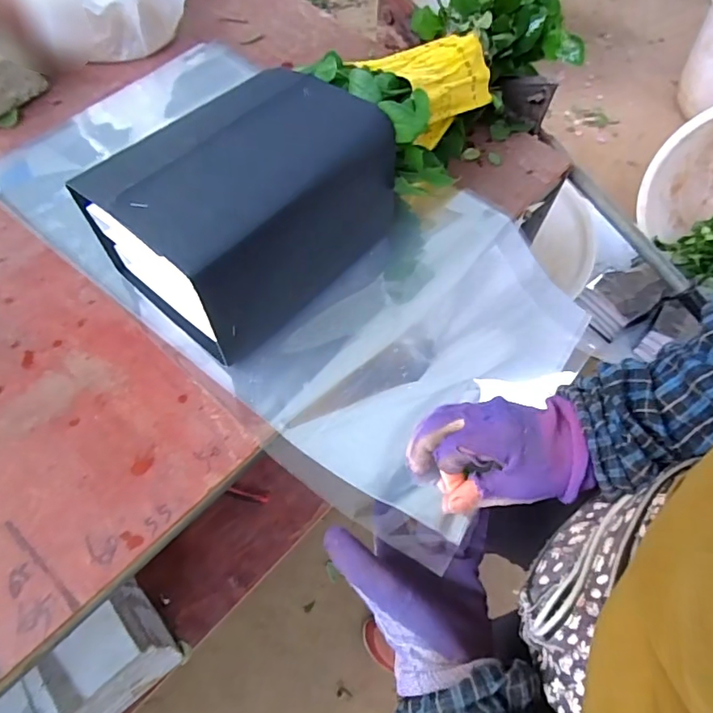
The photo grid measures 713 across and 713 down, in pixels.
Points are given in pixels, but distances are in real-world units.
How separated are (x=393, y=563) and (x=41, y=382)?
317 mm

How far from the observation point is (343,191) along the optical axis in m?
0.420

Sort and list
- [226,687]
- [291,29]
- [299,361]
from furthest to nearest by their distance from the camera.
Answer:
1. [226,687]
2. [291,29]
3. [299,361]

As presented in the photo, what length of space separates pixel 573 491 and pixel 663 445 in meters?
0.065

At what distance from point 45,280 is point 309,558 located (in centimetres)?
81.9

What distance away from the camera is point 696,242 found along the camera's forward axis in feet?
4.862

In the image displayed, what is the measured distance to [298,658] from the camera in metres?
1.032

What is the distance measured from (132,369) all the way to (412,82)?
358 mm

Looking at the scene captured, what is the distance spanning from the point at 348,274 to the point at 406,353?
0.096 metres

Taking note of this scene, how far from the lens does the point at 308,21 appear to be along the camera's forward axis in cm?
67.3

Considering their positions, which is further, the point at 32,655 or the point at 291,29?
the point at 291,29

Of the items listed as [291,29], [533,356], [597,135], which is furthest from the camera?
[597,135]

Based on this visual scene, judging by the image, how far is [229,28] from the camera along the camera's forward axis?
0.668 meters

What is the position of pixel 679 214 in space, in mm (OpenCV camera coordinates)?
(1018, -447, 1629)

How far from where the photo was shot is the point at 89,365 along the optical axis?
1.435ft

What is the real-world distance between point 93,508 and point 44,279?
22.6cm

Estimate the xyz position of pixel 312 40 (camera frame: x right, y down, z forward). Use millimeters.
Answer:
(-56, -406, 662)

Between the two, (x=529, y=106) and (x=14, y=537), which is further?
(x=529, y=106)

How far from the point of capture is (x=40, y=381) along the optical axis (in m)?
0.426

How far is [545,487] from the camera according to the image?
0.356 m

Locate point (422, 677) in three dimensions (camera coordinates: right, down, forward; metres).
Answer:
(0.038, 0.185, 0.299)

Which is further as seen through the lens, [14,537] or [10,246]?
[10,246]

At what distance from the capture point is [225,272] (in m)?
0.355
